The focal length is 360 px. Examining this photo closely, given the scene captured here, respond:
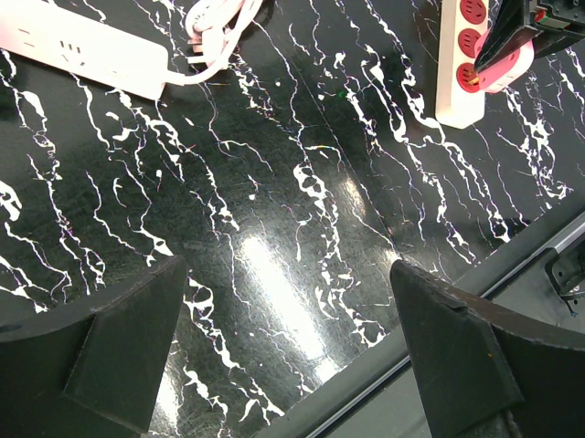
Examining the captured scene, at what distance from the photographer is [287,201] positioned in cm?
36.5

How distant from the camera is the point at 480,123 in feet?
1.454

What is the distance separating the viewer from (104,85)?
1.084 ft

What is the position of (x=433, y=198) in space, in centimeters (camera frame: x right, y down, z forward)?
(16.2, -2.8, 41.2)

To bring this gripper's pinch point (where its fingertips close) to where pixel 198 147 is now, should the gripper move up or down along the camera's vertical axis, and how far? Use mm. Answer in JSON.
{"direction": "up", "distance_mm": 93}

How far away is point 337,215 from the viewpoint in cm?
37.7

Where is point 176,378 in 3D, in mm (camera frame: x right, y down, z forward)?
(-105, 140, 317)

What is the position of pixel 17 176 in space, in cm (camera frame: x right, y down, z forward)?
(-23.7, -3.9, 30.3)

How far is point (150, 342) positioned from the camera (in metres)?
0.114

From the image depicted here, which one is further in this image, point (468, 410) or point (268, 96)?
point (268, 96)

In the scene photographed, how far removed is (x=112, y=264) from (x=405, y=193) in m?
0.308

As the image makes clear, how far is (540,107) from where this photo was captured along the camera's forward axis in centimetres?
47.4

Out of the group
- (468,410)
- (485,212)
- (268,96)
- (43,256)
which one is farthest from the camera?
(485,212)

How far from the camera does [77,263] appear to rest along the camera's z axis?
1.007 ft

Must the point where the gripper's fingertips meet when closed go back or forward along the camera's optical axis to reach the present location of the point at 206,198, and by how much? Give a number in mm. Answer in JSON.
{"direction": "forward", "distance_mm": 194}

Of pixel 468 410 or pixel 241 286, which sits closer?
pixel 468 410

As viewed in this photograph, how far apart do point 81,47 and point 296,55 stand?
20.6 cm

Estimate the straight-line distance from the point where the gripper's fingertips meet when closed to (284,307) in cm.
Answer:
21.2

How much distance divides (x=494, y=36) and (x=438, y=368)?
373mm

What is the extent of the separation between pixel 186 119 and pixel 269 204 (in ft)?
0.379

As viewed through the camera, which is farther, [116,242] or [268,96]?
[268,96]

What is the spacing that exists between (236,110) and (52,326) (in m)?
0.317

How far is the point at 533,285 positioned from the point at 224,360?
0.377m

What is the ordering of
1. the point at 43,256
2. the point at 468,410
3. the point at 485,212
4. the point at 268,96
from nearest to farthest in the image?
the point at 468,410 → the point at 43,256 → the point at 268,96 → the point at 485,212

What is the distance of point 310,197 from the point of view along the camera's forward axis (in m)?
0.372

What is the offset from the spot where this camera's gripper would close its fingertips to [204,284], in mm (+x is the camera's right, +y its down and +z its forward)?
(-82, 39, 184)

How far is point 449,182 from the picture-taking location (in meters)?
0.420
